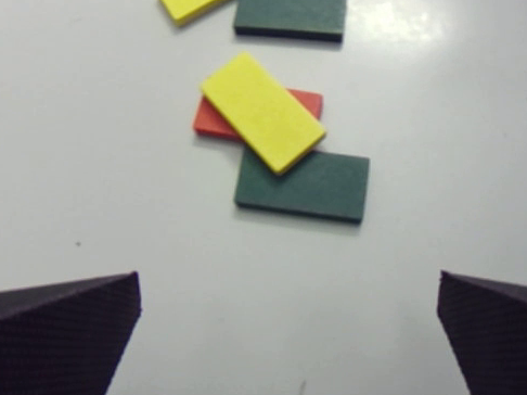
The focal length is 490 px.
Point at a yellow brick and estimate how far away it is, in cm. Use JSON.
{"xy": [266, 114], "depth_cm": 16.0}
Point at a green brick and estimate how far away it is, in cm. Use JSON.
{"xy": [319, 190], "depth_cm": 15.8}
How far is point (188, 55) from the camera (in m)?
0.184
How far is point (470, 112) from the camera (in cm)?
16.7
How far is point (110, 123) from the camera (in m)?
0.177
